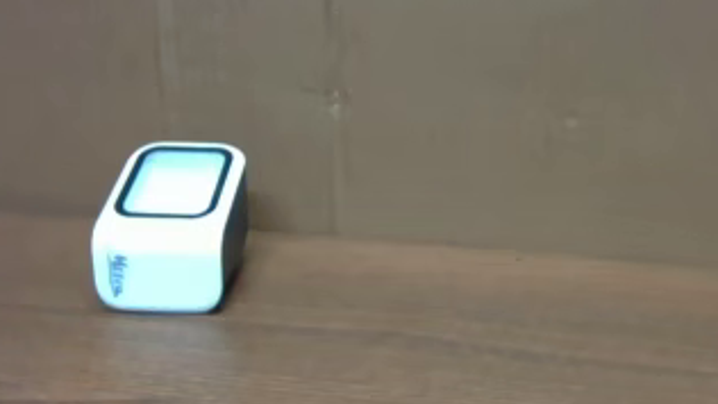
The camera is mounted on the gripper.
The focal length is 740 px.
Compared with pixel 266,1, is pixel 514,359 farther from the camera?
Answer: No
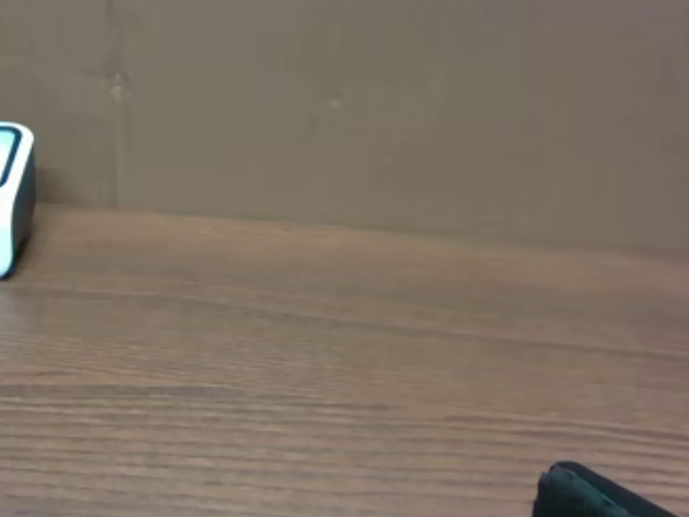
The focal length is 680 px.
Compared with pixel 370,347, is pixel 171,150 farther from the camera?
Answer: Yes
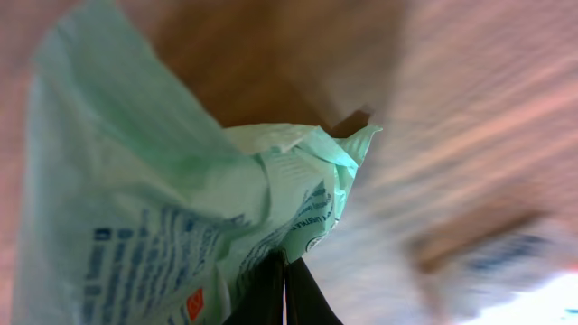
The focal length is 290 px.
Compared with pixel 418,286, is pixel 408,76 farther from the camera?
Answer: No
